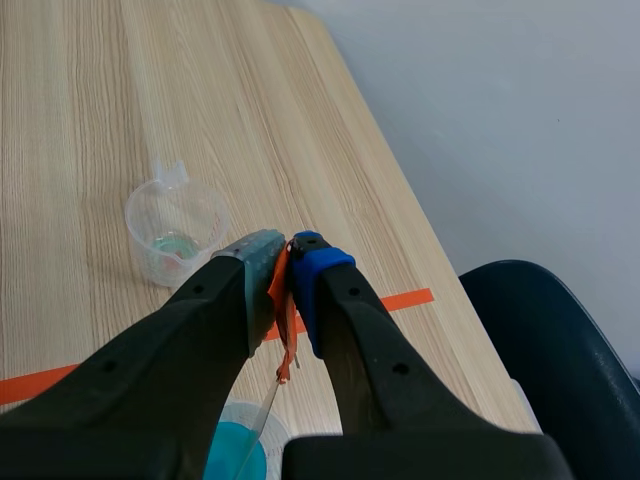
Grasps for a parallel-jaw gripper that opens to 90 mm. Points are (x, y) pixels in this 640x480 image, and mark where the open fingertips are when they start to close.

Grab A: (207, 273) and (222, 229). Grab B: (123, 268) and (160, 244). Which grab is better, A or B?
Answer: B

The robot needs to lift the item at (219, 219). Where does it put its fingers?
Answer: [[116, 218], [147, 222]]

